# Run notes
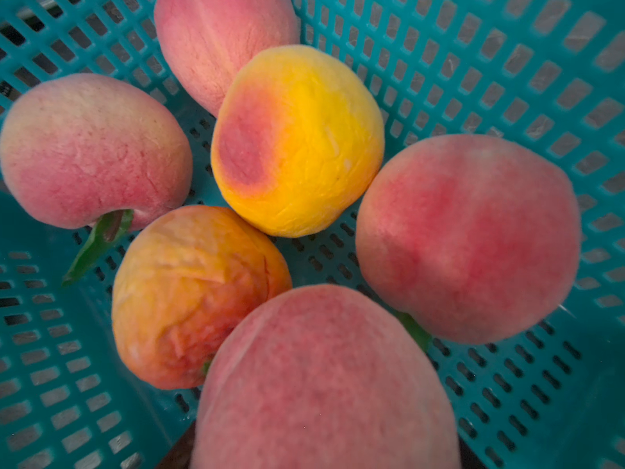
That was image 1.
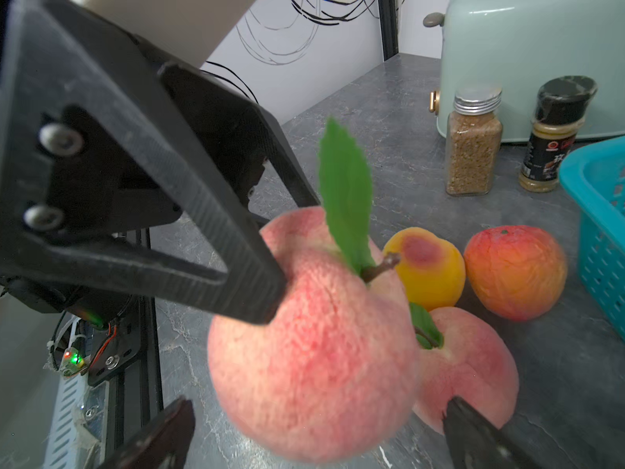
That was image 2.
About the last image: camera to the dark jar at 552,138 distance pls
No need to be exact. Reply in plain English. 25 cm, roughly.
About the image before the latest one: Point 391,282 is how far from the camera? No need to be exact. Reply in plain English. Roughly 10 cm from the viewpoint.
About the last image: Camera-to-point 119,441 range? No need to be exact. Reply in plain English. Its depth is about 27 cm.
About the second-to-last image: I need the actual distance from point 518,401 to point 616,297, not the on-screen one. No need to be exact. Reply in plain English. Around 6 cm.
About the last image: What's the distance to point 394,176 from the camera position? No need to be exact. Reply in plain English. Approximately 39 cm.
